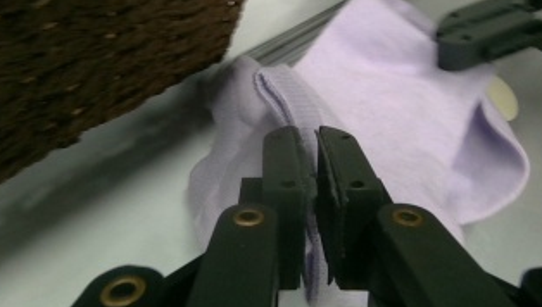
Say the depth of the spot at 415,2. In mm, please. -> 249
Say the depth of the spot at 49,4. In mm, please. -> 86
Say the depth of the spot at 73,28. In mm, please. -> 101
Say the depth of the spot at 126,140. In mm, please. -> 156
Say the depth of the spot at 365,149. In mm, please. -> 143
